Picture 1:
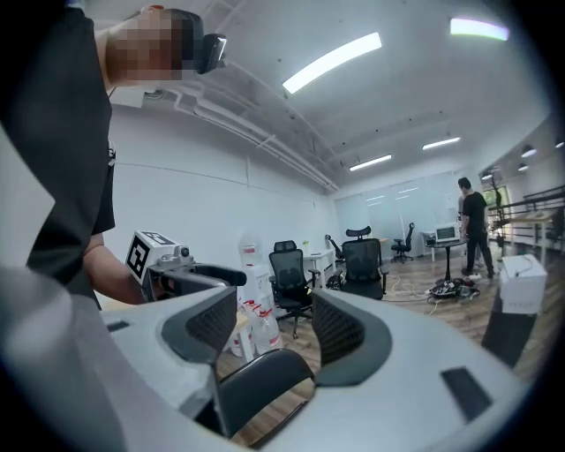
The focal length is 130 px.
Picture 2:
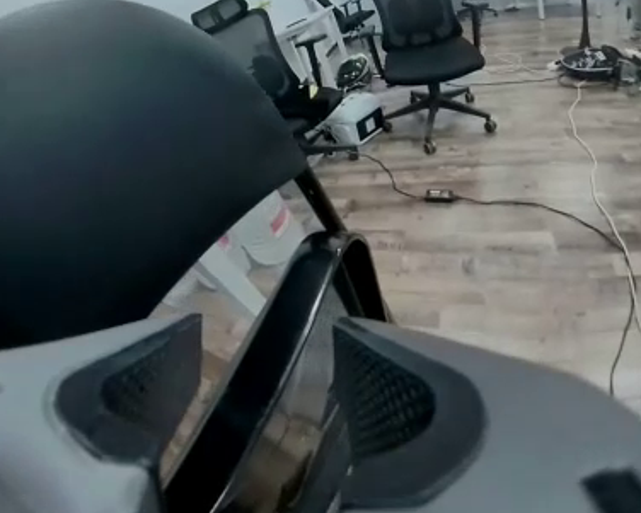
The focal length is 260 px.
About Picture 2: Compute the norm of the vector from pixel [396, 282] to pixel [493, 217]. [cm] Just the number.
49
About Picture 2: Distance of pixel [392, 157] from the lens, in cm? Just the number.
142
